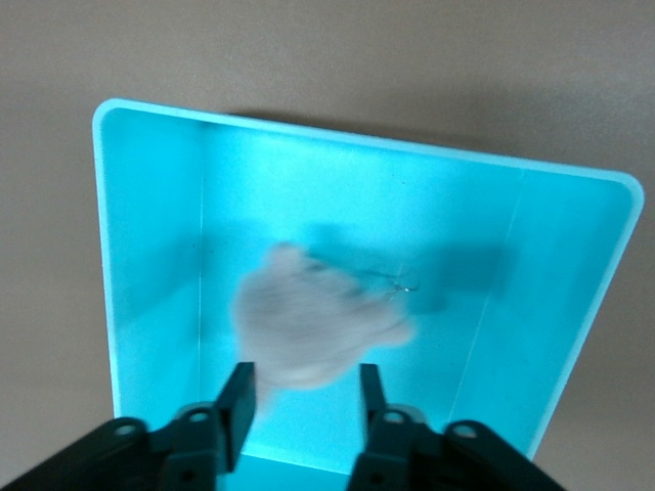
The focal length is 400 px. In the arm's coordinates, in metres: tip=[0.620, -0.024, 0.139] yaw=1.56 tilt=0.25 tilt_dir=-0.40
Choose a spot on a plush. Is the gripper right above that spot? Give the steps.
Plush: pixel (307, 326)
Where the gripper would land: (332, 284)
Error right in the image ≈ -0.014 m
Error up in the image ≈ -0.019 m
Image right, in the arm's axes = (cos(yaw), sin(yaw)) = (cos(1.56), sin(1.56)) = (0.011, 1.000)
Image up, in the arm's axes = (-sin(yaw), cos(yaw)) = (-1.000, 0.011)
Move = error right * image right + error up * image up = -0.014 * (0.011, 1.000) + (-0.019) * (-1.000, 0.011) = (0.019, -0.014) m
Goal = tip + move = (0.620, -0.024) + (0.019, -0.014) = (0.639, -0.038) m
Distance to move = sqrt(0.019^2 + (-0.014)^2) = 0.024 m
Lined up (within 0.02 m)? 0.024 >= 0.02, so no
